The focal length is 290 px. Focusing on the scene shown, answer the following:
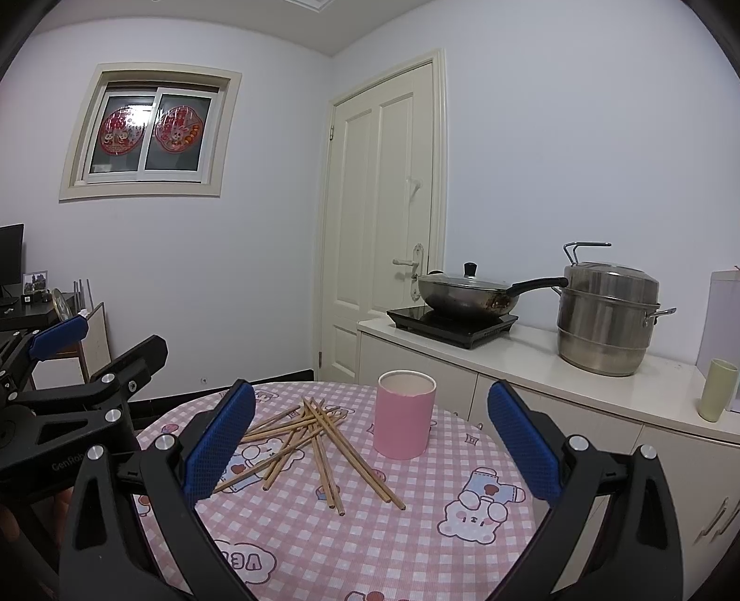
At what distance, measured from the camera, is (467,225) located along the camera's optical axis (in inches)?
42.83

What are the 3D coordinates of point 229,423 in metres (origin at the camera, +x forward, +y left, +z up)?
(0.086, 0.049, -0.043)

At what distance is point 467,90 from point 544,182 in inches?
22.43

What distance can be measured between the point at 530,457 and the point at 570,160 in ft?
3.500

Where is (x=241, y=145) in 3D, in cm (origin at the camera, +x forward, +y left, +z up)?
(144.7, 77.7, 93.8)

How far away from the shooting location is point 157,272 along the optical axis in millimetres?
1269

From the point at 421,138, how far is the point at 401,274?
26.38 inches

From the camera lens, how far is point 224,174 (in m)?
1.425

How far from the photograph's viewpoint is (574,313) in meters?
0.544

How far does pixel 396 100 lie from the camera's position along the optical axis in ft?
4.227

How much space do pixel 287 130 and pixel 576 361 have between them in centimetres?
193.8

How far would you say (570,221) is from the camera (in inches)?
30.63

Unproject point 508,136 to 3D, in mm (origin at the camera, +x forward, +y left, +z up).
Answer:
(898, -537, 636)

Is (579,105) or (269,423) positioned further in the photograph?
(579,105)

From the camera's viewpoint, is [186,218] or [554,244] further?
[186,218]

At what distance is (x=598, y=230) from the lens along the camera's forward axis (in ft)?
2.309

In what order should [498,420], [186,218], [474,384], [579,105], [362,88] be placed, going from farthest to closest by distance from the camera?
[362,88]
[186,218]
[579,105]
[474,384]
[498,420]

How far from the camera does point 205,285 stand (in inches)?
57.92

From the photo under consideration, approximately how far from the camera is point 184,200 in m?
1.306

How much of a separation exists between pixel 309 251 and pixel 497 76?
1520 millimetres

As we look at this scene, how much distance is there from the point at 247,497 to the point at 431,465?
0.808 feet

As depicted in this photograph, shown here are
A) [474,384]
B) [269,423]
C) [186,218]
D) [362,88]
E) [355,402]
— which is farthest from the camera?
[362,88]

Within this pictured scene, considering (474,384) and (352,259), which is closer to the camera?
(474,384)
